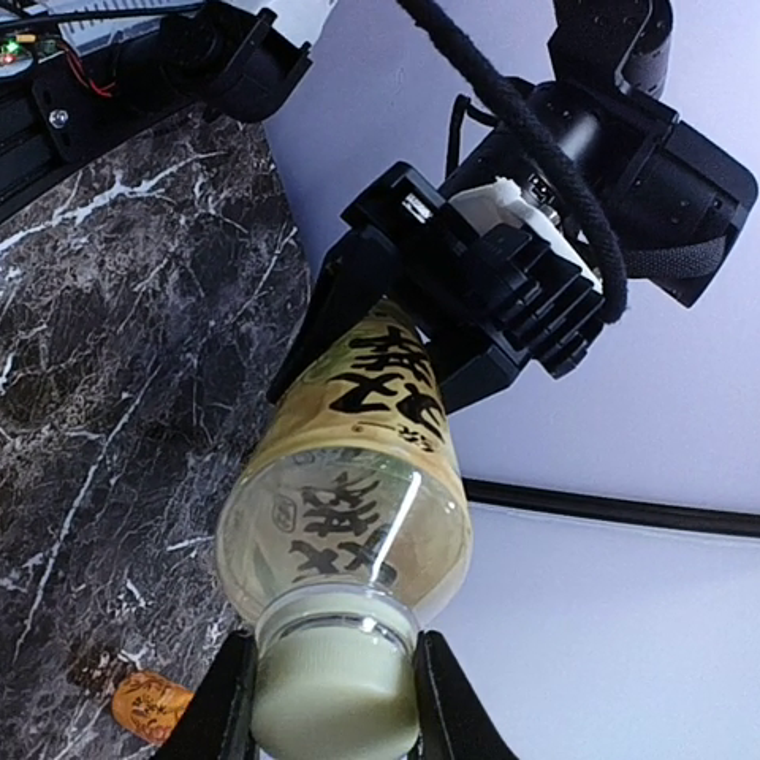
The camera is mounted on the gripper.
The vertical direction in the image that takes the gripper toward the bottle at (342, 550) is up.
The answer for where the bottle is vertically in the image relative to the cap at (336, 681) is up.
